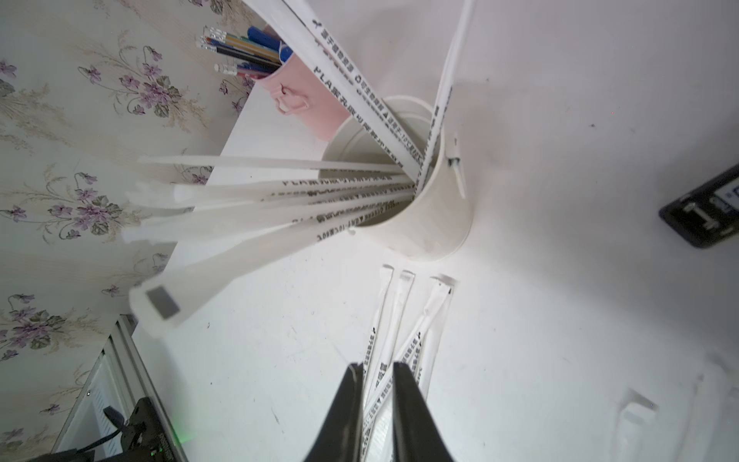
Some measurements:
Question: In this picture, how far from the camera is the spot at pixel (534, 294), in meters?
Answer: 0.208

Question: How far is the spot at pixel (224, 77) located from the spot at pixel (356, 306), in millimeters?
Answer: 552

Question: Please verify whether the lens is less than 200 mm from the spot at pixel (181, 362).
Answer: No

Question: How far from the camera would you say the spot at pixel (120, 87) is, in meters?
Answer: 0.441

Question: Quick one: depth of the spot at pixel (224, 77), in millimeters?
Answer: 551

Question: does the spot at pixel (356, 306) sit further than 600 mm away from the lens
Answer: No

